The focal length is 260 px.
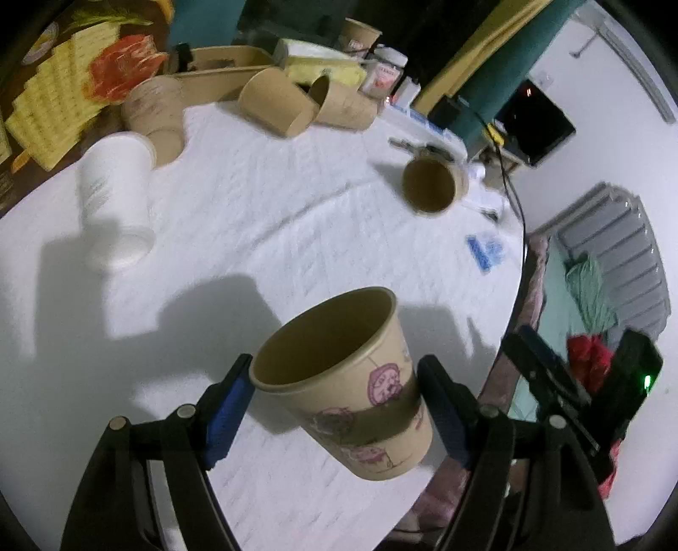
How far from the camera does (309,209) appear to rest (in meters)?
0.246

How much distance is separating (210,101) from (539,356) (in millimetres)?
461

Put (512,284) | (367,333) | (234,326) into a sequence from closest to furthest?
(367,333) < (234,326) < (512,284)

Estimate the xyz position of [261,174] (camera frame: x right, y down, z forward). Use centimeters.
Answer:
(-7.7, -11.7, 24.2)

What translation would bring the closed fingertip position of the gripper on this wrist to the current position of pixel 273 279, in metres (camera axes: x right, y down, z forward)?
(-0.050, -0.041, 0.073)

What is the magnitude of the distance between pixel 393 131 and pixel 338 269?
321 mm

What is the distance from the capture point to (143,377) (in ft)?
0.442

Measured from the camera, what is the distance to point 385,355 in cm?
8.3

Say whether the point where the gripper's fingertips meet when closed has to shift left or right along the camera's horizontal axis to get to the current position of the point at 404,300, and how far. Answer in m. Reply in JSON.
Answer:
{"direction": "right", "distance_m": 0.067}

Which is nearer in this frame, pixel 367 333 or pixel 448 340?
pixel 367 333

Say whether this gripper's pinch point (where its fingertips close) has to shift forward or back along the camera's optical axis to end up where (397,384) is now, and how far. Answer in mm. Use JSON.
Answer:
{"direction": "back", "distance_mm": 42}

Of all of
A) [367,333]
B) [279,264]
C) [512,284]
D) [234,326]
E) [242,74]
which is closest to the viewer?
[367,333]

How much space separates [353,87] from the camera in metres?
0.311

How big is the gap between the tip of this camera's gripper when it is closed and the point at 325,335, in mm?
12

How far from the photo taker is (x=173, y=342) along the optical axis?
15.5cm

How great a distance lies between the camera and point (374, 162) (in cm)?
32.2

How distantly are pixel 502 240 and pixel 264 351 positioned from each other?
0.443m

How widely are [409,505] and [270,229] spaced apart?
0.917 feet

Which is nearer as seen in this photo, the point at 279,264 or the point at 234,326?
the point at 234,326

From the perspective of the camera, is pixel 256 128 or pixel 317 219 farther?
pixel 256 128

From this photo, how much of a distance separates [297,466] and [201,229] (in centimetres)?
20.1

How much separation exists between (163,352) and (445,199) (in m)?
0.327

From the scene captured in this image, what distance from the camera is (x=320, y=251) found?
232mm

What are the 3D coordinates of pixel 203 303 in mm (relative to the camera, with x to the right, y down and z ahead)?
(-98, 11, 174)

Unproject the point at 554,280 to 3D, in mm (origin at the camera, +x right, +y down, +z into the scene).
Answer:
(1399, -51, 1230)

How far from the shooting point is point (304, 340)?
0.133m

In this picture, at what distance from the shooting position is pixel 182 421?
6.5 cm
